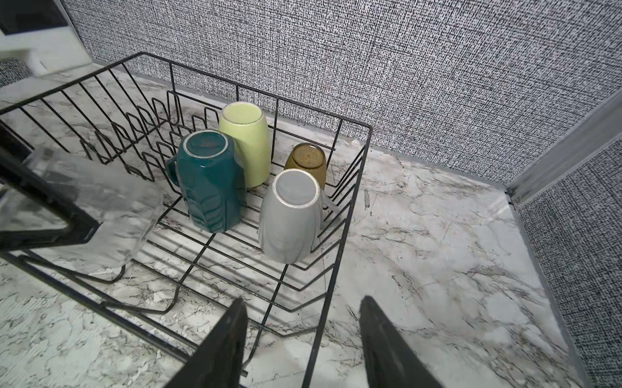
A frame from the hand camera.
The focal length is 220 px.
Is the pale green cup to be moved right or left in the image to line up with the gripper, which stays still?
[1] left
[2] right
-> 2
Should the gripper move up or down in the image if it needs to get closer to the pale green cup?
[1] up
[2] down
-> 1
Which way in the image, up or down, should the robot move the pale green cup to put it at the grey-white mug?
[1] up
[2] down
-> 2
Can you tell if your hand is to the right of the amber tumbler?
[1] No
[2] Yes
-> 1
